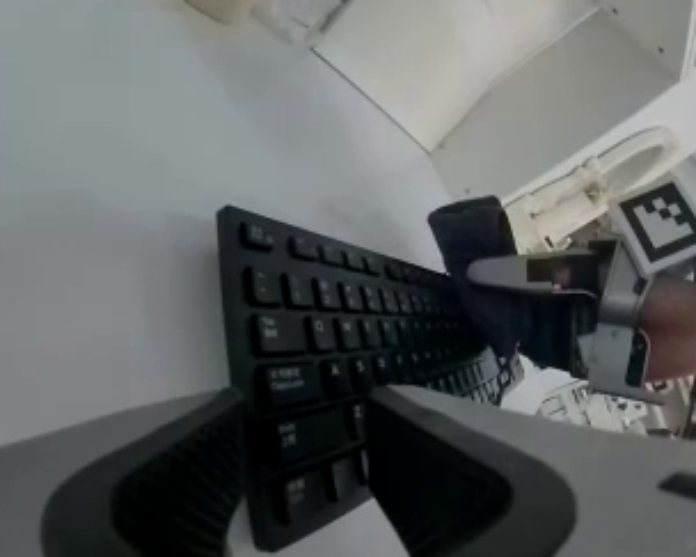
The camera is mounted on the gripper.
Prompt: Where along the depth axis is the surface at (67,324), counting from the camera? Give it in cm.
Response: 8.6 cm

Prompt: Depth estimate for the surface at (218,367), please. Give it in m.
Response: 0.125 m

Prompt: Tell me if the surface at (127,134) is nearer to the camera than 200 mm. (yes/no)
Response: yes

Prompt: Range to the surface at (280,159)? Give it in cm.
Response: 23.0 cm

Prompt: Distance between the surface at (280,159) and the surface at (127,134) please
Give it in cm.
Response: 11.4 cm

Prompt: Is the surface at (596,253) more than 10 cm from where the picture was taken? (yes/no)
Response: yes

